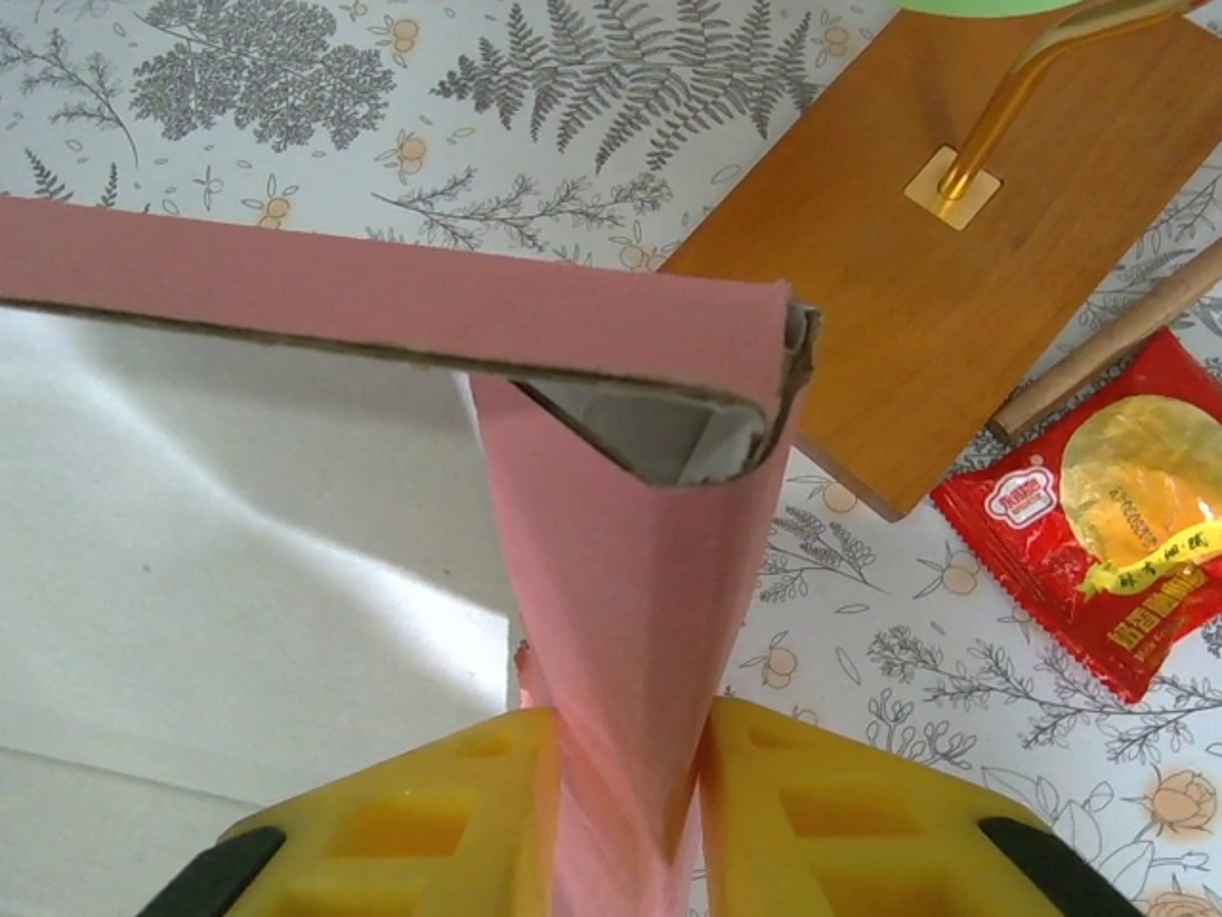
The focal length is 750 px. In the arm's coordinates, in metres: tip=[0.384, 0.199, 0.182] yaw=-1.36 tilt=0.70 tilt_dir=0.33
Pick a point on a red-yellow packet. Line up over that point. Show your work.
Red-yellow packet: at (1108, 516)
Where the gripper would land: (626, 742)
Error right in the image ≈ 0.143 m
Error up in the image ≈ 0.050 m
Image right, in the arm's axes = (cos(yaw), sin(yaw)) = (cos(-1.36), sin(-1.36)) = (0.209, -0.978)
Image up, in the arm's axes = (-sin(yaw), cos(yaw)) = (0.978, 0.209)
Move = error right × image right + error up × image up = 0.143 × (0.209, -0.978) + 0.050 × (0.978, 0.209) = (0.079, -0.129) m
New position = tip + move = (0.384, 0.199) + (0.079, -0.129) = (0.463, 0.070) m
Length of the move = √(0.079² + (-0.129)²) = 0.151 m
Lined up before moving (within 0.02 m)? 0.151 ≥ 0.02, so no
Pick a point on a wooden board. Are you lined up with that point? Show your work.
Wooden board: at (917, 325)
Where the gripper would land: (626, 742)
Error right in the image ≈ 0.089 m
Error up in the image ≈ 0.117 m
Image right, in the arm's axes = (cos(yaw), sin(yaw)) = (cos(-1.36), sin(-1.36)) = (0.209, -0.978)
Image up, in the arm's axes = (-sin(yaw), cos(yaw)) = (0.978, 0.209)
Move = error right × image right + error up × image up = 0.089 × (0.209, -0.978) + 0.117 × (0.978, 0.209) = (0.133, -0.063) m
New position = tip + move = (0.384, 0.199) + (0.133, -0.063) = (0.517, 0.136) m
Length of the move = √(0.133² + (-0.063)²) = 0.147 m
Lined up (within 0.02 m)? 0.147 ≥ 0.02, so no
